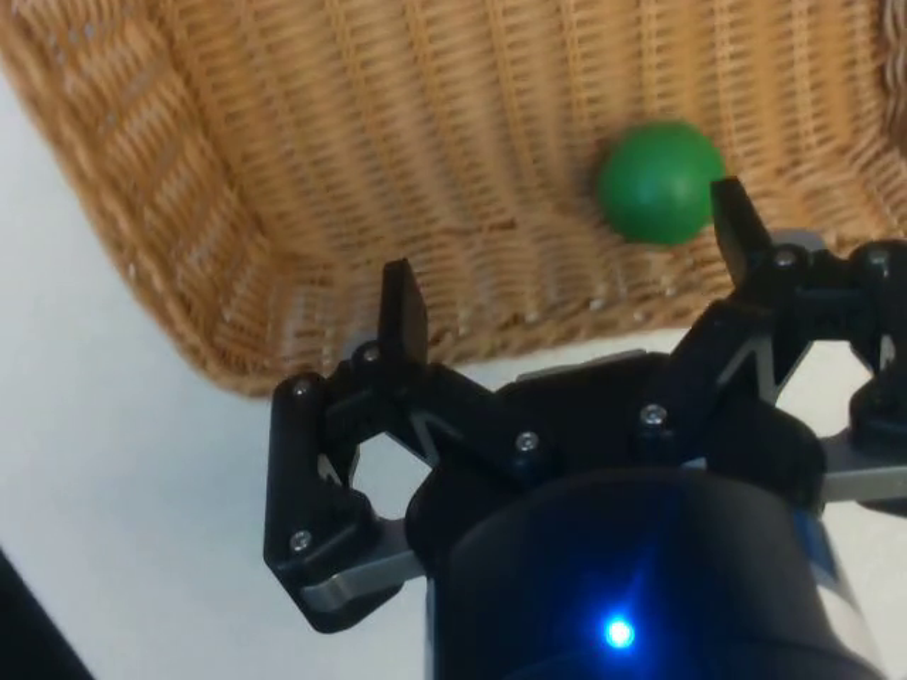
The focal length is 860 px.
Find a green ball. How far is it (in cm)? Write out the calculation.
Pixel: (656, 177)
Edges: (641, 241), (677, 122)
Apparent size = √((677 - 641)² + (241 - 122)²) = 124 px
Physical size ≈ 4.2 cm
Depth = focal length × physical size / apparent size = 860 × 4.2 / 124 = 29.1 cm
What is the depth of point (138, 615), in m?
0.503
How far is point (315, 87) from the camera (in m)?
0.309
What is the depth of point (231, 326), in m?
0.327
